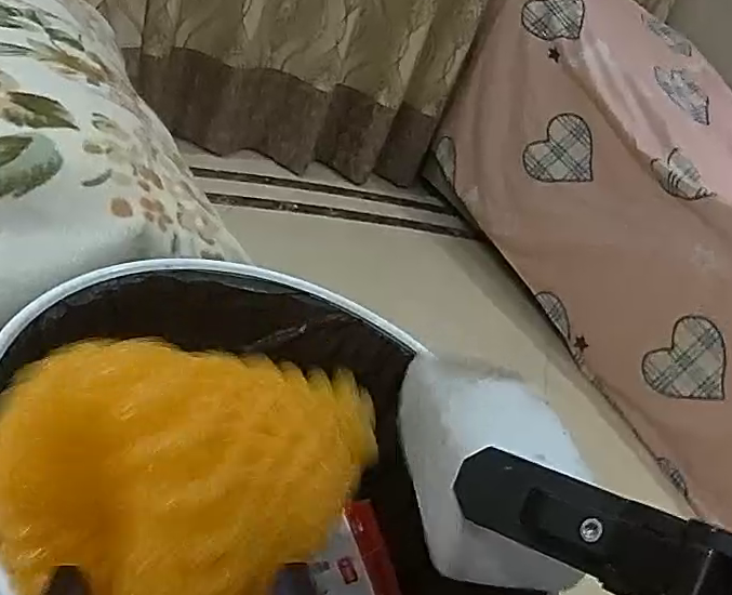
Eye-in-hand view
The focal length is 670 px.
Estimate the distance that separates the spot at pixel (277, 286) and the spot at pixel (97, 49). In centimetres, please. ~51.1cm.
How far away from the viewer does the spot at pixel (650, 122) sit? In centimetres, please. ~144.4cm.
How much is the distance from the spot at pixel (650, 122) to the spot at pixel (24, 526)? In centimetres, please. ~159.6cm.
